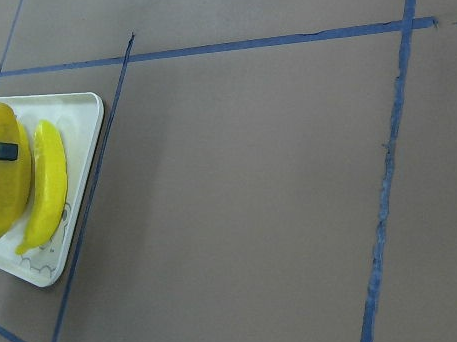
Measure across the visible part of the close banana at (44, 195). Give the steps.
Physical size ≈ 16.6 cm
Endpoints: (37, 246), (55, 129)
Size in pixels = √((55 − 37)² + (246 − 129)²) = 118 px
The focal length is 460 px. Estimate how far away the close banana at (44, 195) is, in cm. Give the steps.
Distance = focal length × physical size / size in pixels = 460 × 16.6 / 118 = 64.7 cm
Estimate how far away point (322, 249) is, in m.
0.393
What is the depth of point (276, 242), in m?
0.422
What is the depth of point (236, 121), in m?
0.492
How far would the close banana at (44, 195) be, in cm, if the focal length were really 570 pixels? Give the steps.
Distance = focal length × physical size / size in pixels = 570 × 16.6 / 118 = 80.2 cm
